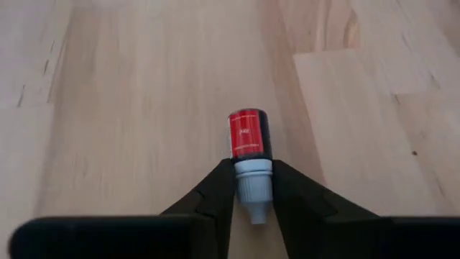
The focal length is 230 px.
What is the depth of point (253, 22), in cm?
14.2
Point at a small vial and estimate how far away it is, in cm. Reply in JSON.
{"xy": [248, 121], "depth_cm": 9.6}
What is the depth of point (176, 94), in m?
0.127
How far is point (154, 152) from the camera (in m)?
0.116
